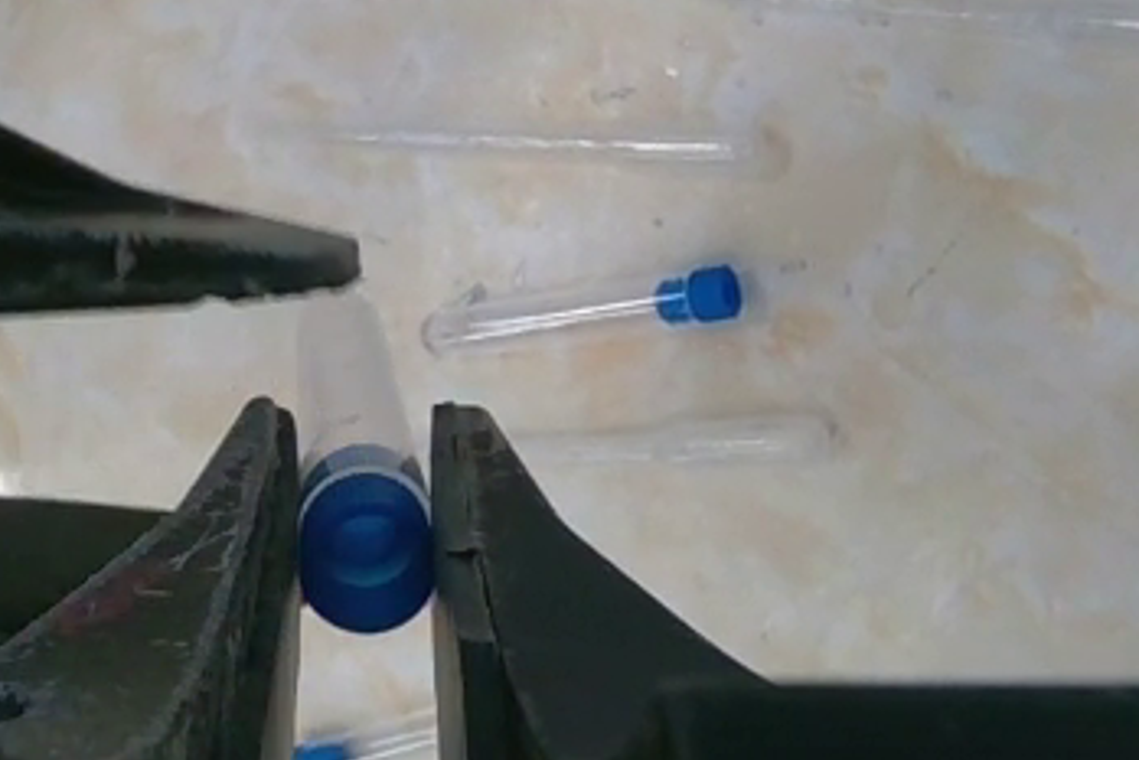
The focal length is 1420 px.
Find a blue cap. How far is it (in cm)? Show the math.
Location: (367, 569)
Endpoints: (365, 448), (365, 631)
Apparent size = 631 - 448 = 183 px
True size ≈ 1.6 cm
Distance from the camera = focal length * true size / apparent size = 1420 * 1.6 / 183 = 12.4 cm
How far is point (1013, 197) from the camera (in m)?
0.295
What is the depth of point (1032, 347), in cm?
29.1
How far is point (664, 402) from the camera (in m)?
0.336
